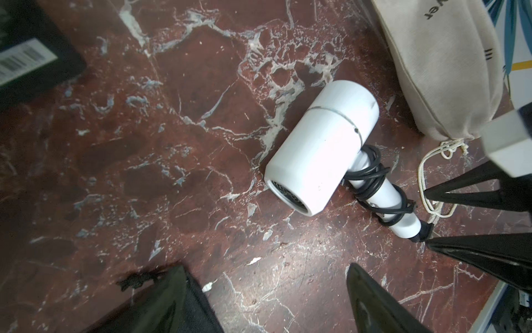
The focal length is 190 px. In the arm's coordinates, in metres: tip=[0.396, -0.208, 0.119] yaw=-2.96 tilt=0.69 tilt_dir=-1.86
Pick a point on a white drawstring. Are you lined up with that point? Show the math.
White drawstring: at (447, 147)
Going straight down, the gripper lands at: (231, 232)
Offset right in the picture ≈ 0.356 m
Offset up in the picture ≈ 0.104 m
Picture right, in the arm's axes = (cos(yaw), sin(yaw)) = (cos(-2.96), sin(-2.96)) = (-0.984, -0.181)
Picture up, in the arm's axes = (-sin(yaw), cos(yaw)) = (0.181, -0.984)
Move = offset right × picture right + offset up × picture up = 0.356 × (-0.984, -0.181) + 0.104 × (0.181, -0.984) = (-0.331, -0.167) m
Target = tip + move = (0.396, -0.208) + (-0.331, -0.167) = (0.065, -0.375) m
Distance to move = √((-0.331)² + (-0.167)²) = 0.371 m
Lined up (within 0.02 m)? 0.371 ≥ 0.02, so no
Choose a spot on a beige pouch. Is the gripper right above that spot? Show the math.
Beige pouch: at (442, 39)
Going straight down, the gripper lands at: (231, 232)
Offset right in the picture ≈ 0.249 m
Offset up in the picture ≈ 0.214 m
Picture right, in the arm's axes = (cos(yaw), sin(yaw)) = (cos(-2.96), sin(-2.96)) = (-0.984, -0.181)
Picture up, in the arm's axes = (-sin(yaw), cos(yaw)) = (0.181, -0.984)
Move = offset right × picture right + offset up × picture up = 0.249 × (-0.984, -0.181) + 0.214 × (0.181, -0.984) = (-0.206, -0.256) m
Target = tip + move = (0.396, -0.208) + (-0.206, -0.256) = (0.190, -0.464) m
Distance to move = √((-0.206)² + (-0.256)²) = 0.329 m
Lined up (within 0.02 m)? 0.329 ≥ 0.02, so no
